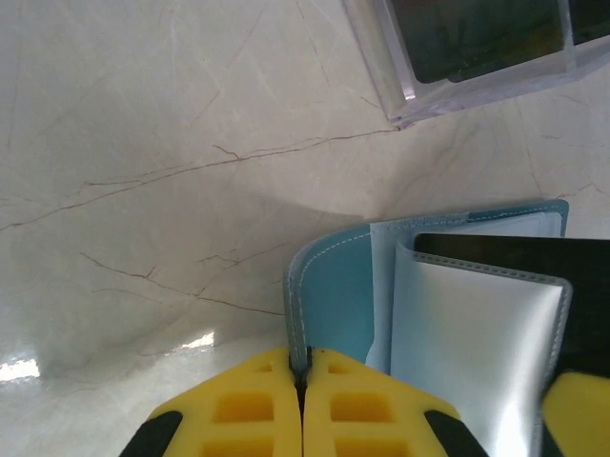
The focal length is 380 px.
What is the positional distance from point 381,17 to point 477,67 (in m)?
0.032

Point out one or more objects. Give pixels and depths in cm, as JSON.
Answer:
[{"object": "card holder", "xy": [335, 295], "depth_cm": 11.9}]

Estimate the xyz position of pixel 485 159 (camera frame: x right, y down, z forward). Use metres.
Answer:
(0.071, -0.027, 0.141)

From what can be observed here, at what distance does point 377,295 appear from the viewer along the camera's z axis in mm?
128

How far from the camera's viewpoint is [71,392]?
96mm

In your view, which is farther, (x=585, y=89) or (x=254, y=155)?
(x=585, y=89)

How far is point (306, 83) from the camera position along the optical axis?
0.346ft

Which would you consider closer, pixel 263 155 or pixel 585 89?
pixel 263 155

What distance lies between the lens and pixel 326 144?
4.40 inches

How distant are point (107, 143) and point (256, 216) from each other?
0.042 meters

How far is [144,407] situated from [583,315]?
0.117 metres

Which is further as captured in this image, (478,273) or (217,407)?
(478,273)

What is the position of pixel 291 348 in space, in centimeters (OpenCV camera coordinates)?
(-0.2, 2.8, 8.8)

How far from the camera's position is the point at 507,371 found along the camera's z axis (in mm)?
99

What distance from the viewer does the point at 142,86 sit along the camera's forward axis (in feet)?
0.290

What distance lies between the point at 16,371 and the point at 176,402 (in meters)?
0.053

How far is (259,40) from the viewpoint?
0.098m

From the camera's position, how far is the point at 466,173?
0.454 ft
